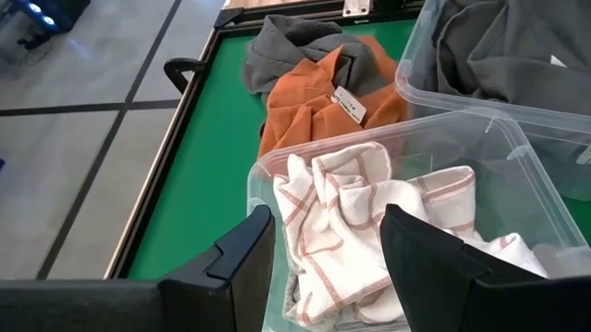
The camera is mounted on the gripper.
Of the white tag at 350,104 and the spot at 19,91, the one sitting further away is the spot at 19,91.
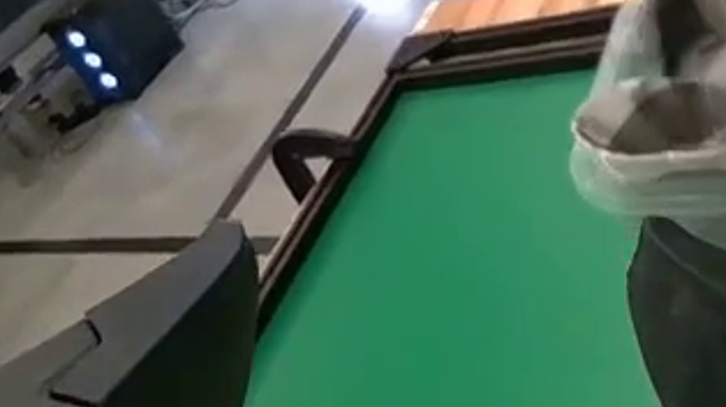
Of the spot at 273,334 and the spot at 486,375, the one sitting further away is the spot at 273,334.
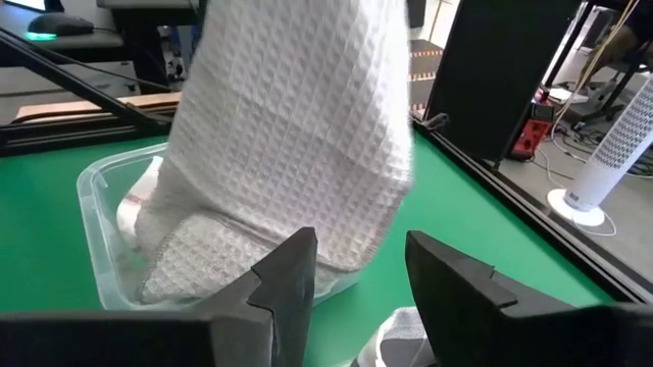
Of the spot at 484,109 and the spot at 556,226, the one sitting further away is the spot at 484,109.
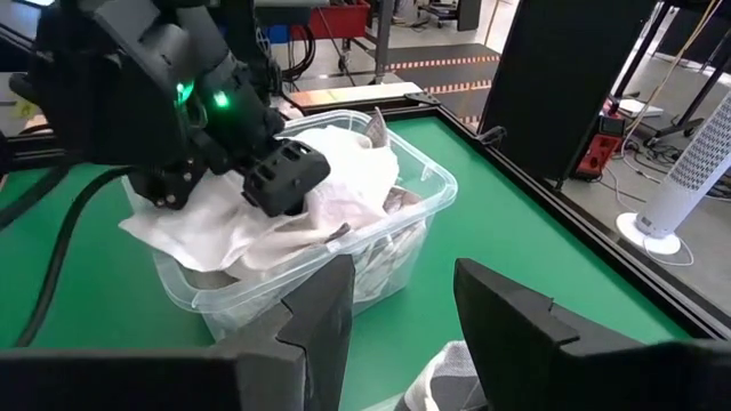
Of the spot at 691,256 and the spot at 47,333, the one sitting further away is the spot at 691,256.
